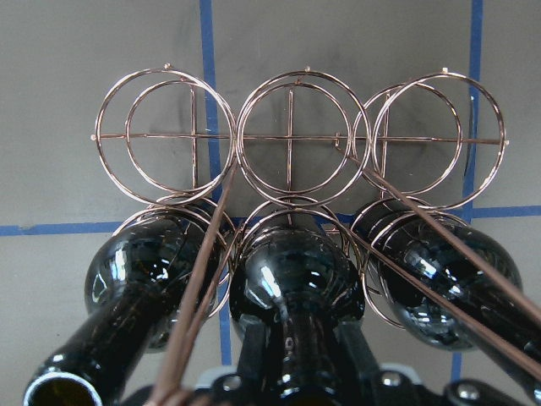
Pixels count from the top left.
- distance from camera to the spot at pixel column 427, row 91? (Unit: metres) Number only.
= 0.35
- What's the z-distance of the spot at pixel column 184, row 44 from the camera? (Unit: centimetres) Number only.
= 34
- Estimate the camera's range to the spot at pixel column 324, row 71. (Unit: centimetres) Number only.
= 35
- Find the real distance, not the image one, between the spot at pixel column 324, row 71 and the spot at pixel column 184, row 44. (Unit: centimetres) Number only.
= 12
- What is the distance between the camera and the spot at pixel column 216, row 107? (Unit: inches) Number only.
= 14
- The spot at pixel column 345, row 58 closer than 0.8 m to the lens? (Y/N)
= Y
